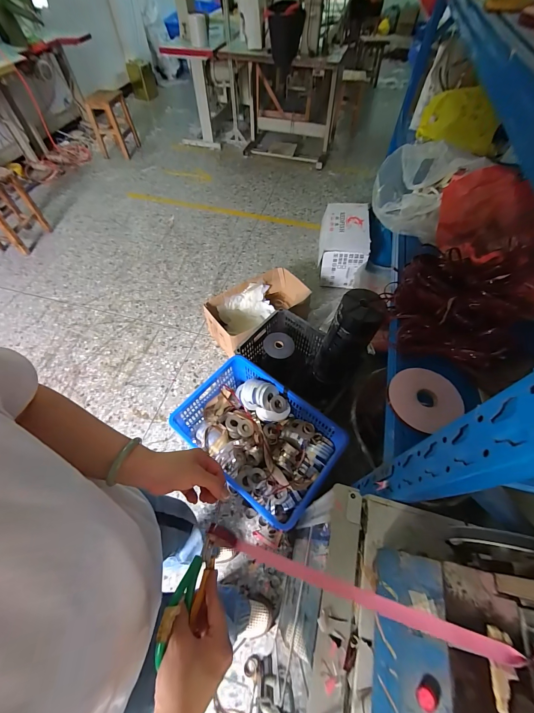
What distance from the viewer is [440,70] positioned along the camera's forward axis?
1.25 meters

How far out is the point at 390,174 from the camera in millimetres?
948

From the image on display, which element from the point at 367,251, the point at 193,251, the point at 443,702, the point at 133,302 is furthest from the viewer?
the point at 193,251

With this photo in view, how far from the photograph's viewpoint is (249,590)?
1057mm

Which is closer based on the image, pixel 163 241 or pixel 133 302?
pixel 133 302

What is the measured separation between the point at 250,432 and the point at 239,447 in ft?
0.24

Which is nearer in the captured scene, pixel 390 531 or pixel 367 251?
pixel 390 531

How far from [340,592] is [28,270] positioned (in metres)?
2.71

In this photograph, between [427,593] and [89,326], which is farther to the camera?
[89,326]

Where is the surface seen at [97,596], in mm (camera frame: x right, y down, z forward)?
(-138, 196, 229)

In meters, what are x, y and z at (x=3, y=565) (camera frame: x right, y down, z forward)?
(-0.162, 0.128, 0.173)

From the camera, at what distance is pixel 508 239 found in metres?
0.64

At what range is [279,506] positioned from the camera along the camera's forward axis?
1141mm

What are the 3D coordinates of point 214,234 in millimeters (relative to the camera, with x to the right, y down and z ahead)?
(-432, -1004, 2313)

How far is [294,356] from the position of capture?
1525 mm

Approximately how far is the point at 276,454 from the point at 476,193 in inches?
41.37

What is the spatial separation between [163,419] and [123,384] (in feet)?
1.08

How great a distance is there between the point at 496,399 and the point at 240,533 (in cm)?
115.5

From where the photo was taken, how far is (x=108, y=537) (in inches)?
9.97

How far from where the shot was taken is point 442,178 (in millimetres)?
887

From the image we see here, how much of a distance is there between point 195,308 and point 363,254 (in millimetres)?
1093

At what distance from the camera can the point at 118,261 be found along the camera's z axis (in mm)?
2057

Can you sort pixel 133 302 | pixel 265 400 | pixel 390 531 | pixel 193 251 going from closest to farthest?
pixel 390 531
pixel 265 400
pixel 133 302
pixel 193 251
